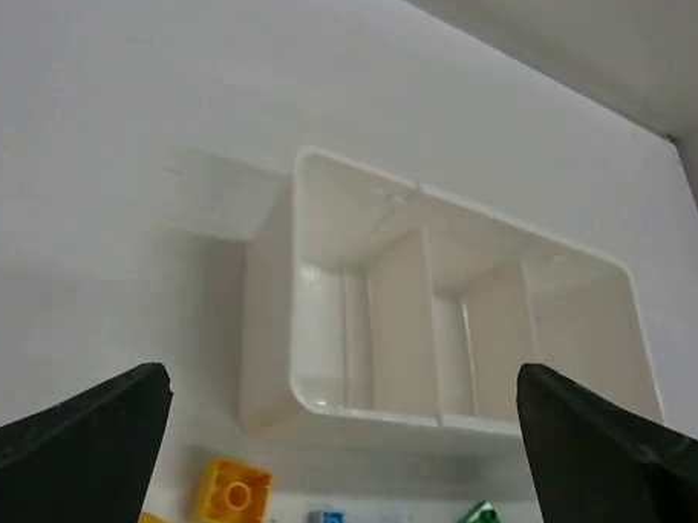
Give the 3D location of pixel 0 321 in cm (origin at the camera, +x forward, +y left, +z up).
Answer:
(28.8, 16.6, -2.9)

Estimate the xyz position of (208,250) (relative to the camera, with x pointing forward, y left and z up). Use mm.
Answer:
(366, 84, 6)

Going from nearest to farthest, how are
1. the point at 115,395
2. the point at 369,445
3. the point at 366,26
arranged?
the point at 115,395
the point at 369,445
the point at 366,26

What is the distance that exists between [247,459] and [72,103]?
229mm

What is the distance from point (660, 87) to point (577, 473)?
79.8cm

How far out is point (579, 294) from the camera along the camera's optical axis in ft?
1.502

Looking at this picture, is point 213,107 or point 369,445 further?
point 213,107

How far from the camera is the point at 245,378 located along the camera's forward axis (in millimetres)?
328

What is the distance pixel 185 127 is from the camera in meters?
0.396

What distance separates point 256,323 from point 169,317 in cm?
5.0

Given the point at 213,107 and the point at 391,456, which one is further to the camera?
the point at 213,107

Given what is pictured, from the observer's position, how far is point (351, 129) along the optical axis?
1.576 feet

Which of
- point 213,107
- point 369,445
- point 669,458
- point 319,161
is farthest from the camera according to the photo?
point 213,107

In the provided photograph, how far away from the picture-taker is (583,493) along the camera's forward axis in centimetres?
10.4

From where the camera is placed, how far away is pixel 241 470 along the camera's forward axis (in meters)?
0.295

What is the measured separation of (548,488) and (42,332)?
0.260 meters

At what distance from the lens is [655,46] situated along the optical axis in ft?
2.311

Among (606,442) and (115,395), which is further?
(115,395)

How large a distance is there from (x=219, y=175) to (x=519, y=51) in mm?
441

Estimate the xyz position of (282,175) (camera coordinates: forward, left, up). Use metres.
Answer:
(0.422, 0.046, 0.059)

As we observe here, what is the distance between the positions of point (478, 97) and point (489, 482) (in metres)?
0.374

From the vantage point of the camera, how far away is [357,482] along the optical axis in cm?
34.9

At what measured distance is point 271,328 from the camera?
0.295 meters
